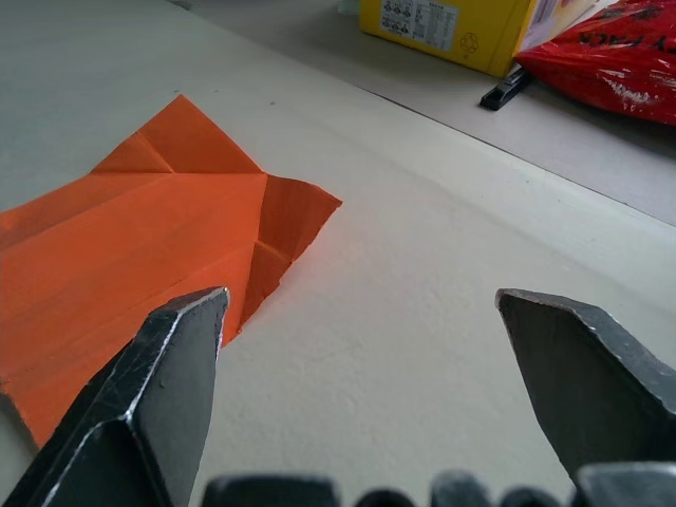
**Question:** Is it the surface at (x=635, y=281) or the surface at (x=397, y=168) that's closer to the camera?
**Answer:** The surface at (x=635, y=281).

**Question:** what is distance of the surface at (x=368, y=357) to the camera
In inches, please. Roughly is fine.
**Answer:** 6 inches.

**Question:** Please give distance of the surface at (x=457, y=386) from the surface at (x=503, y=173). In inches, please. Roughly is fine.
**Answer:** 5 inches.

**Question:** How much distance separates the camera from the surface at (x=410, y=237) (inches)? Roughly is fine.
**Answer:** 8 inches.

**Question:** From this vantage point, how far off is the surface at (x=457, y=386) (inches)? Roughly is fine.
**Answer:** 6 inches.

